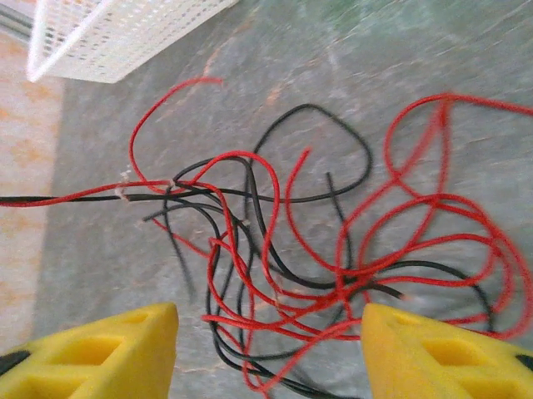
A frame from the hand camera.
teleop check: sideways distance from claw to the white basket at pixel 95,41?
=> Left 192 mm
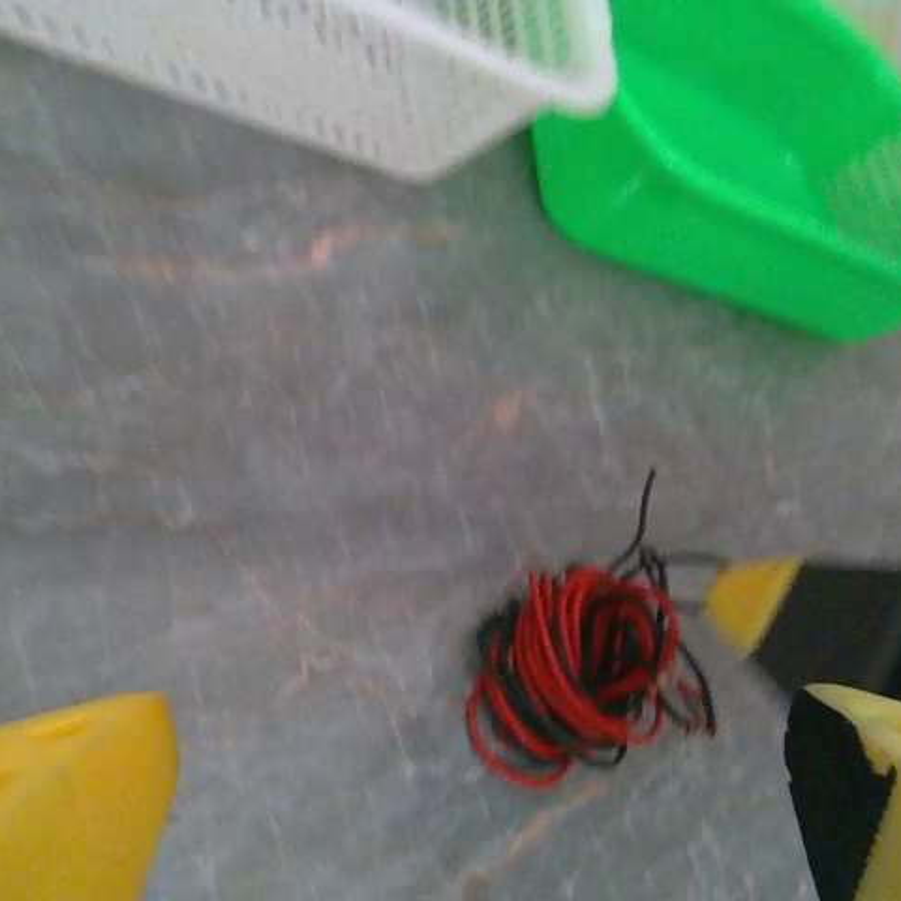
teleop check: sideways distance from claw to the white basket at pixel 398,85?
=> Left 33 mm
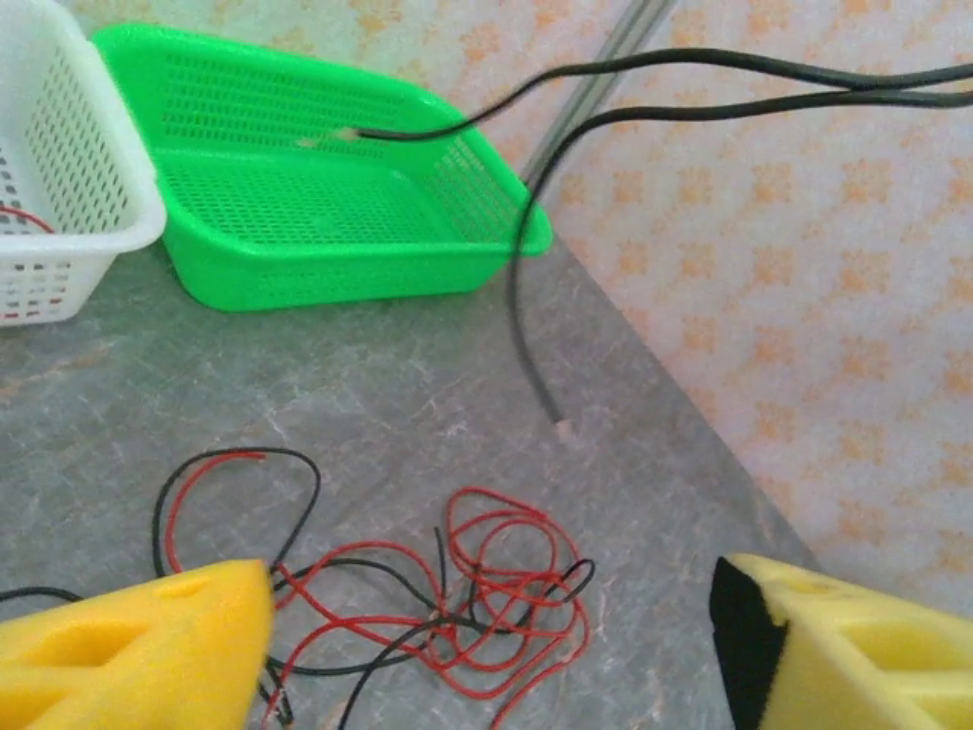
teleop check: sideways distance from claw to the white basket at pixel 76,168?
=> Left 275 mm
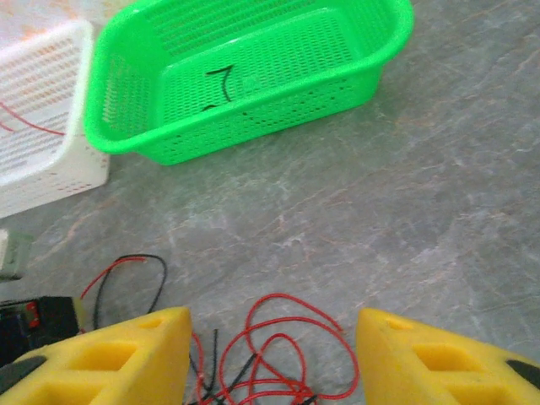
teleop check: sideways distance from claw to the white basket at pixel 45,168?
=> Left 246 mm
